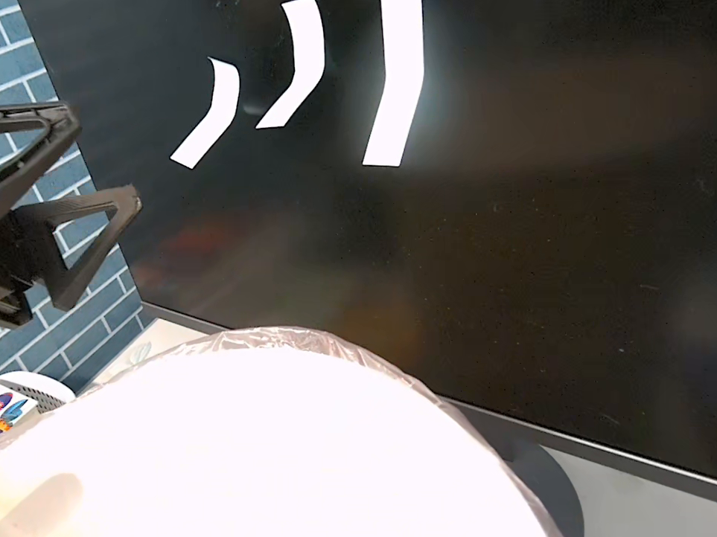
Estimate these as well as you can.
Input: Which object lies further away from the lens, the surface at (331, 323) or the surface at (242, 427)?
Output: the surface at (331, 323)
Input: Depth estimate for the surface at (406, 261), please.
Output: 0.321 m
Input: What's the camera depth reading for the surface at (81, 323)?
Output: 0.786 m
